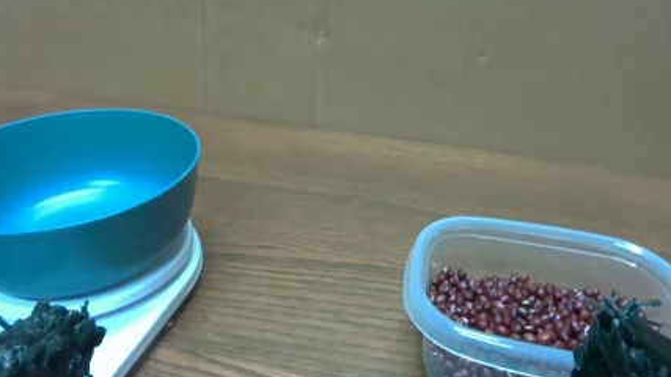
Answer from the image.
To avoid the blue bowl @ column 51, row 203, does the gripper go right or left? right
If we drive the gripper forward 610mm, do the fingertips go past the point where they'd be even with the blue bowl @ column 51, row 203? yes
